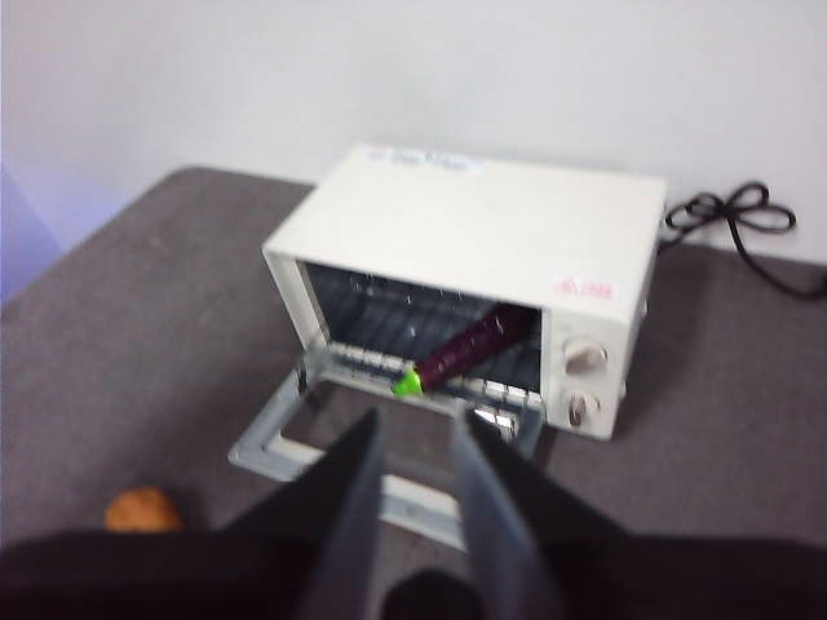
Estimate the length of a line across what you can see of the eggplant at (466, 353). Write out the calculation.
Physical size ≈ 3.3 cm
Edge pixels: (455, 337), (475, 365)
Size in the image = √((475 - 455)² + (365 - 337)²) = 34 px
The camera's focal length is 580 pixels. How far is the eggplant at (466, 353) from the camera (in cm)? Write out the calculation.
Depth = focal length × physical size / size in the image = 580 × 3.3 / 34 = 56.3 cm
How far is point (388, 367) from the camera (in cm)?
66.2
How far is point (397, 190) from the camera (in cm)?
63.0
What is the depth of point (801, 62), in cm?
60.7
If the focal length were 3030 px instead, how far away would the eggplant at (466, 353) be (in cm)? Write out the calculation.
Depth = focal length × physical size / size in the image = 3030 × 3.3 / 34 = 294.1 cm
